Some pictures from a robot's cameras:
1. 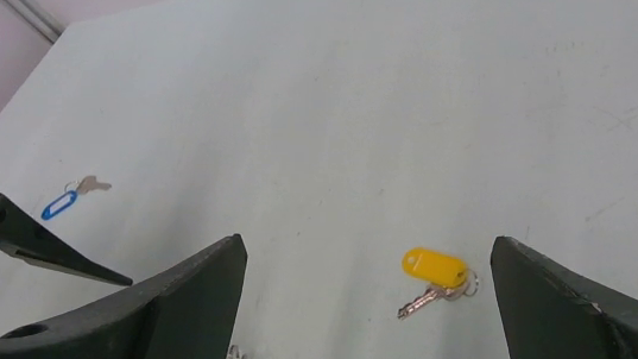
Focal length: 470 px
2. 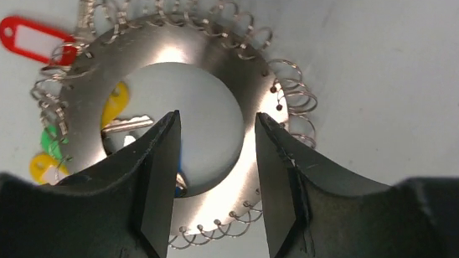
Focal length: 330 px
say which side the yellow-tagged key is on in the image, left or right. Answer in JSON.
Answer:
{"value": "left"}
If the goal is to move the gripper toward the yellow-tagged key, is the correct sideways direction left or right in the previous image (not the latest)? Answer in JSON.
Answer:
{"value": "right"}
